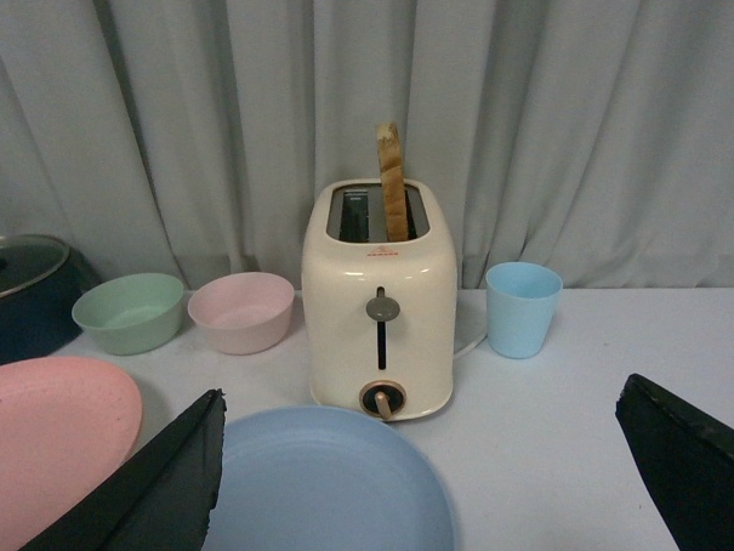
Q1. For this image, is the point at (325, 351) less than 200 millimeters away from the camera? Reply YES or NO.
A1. NO

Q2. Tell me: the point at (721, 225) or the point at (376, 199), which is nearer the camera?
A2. the point at (376, 199)

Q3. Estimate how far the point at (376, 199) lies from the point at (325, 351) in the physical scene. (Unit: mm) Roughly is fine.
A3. 175 millimeters

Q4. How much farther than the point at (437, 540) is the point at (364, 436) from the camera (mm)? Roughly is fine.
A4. 81 millimeters

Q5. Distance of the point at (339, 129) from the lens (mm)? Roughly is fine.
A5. 500 millimeters

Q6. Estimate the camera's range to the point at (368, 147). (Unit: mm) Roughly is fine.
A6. 516 millimeters

